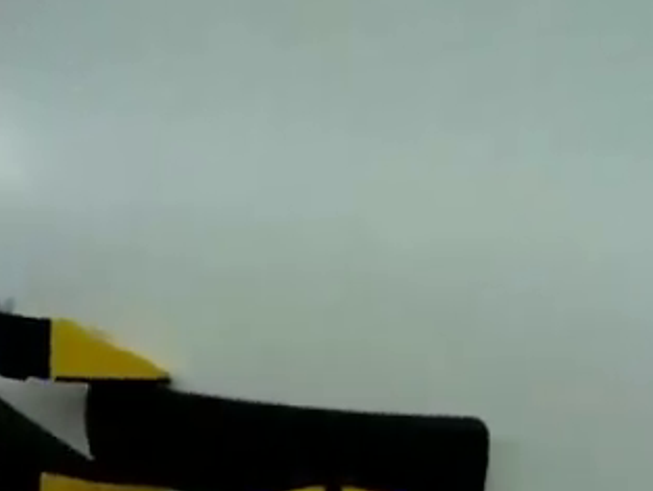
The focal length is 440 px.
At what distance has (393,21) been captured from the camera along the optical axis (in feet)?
0.638

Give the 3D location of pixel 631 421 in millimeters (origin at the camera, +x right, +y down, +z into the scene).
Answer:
(102, 56, 113)

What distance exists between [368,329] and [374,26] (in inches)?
5.70

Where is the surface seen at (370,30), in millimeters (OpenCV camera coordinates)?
(21, -105, 197)

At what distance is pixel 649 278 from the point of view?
0.126 meters

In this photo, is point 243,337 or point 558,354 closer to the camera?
point 558,354

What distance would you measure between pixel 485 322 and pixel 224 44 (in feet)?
0.643

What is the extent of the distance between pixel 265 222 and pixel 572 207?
11.9 centimetres

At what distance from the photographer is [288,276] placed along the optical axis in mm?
167

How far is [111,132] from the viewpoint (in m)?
0.231

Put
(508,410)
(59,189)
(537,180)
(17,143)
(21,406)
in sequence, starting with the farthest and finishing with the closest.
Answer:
(17,143), (59,189), (21,406), (537,180), (508,410)

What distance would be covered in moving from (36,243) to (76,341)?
0.137 metres

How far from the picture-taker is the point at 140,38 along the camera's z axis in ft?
0.845

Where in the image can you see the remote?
[303, 454]

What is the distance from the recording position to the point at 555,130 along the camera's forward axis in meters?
0.153

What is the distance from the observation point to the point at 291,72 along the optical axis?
0.662 ft

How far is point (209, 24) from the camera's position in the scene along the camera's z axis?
0.778 feet

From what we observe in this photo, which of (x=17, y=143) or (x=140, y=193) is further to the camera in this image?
(x=17, y=143)
